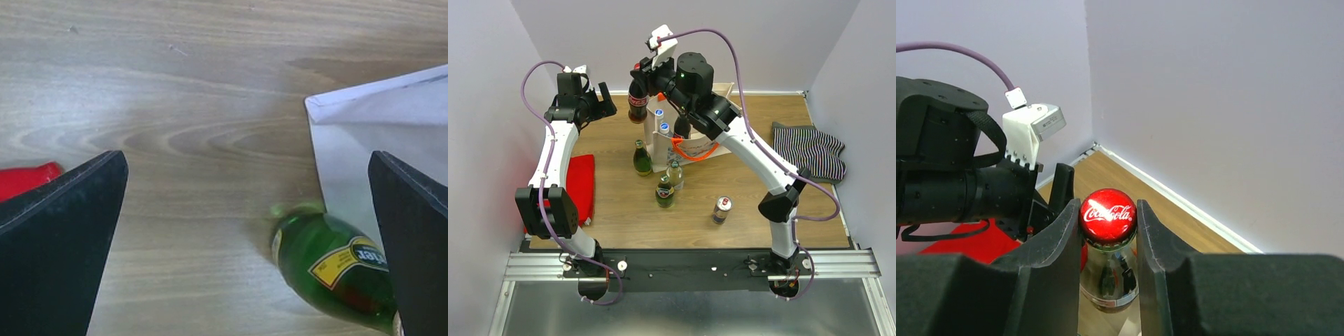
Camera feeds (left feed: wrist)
L/R offset to the green bottle at pixel [334, 261] from the tips?
[A] right by 5 centimeters
[B] left by 5 centimeters
A
From where this photo was taken, how far away is the green bottle at pixel [334, 261]?
[A] 19 centimeters
[B] 29 centimeters
B
